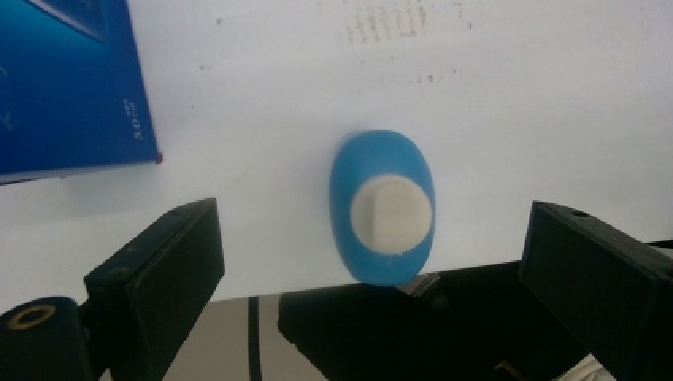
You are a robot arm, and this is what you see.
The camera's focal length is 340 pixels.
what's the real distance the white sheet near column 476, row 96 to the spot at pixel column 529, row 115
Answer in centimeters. ~5.3 cm.
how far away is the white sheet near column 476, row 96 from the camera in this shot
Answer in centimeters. ~30.8 cm.
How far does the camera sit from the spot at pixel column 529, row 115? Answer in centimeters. ~31.3 cm.
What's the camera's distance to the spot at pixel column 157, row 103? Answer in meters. ~0.300 m.
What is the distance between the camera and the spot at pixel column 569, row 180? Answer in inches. ~12.8 in.
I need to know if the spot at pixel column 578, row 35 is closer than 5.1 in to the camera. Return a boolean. False
